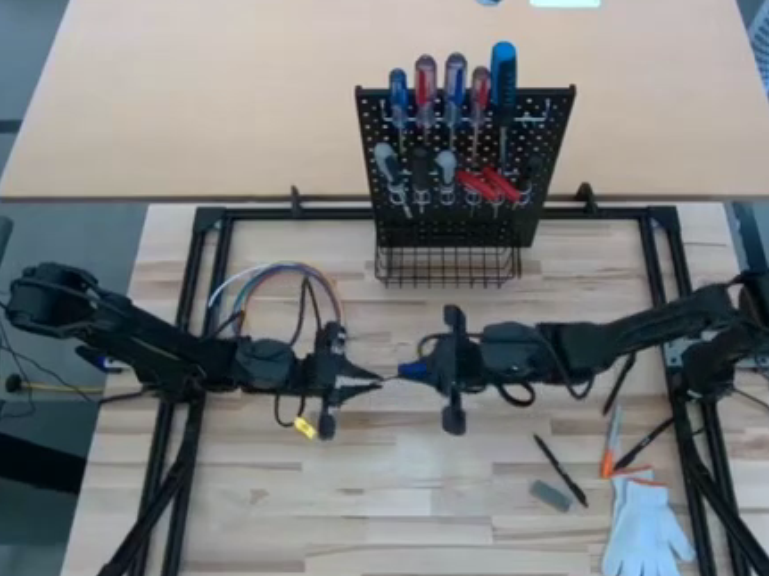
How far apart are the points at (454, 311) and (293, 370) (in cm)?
26.1
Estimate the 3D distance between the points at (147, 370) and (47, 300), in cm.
21.9
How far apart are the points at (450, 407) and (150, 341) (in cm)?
40.6
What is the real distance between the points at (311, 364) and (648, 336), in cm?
46.8
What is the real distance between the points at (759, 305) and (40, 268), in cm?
87.5
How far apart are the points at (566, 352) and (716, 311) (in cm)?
18.5
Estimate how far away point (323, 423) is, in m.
0.85
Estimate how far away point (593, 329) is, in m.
0.74
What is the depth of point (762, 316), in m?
0.68
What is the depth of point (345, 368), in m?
0.89
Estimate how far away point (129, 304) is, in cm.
72.4
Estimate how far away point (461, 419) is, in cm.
76.5
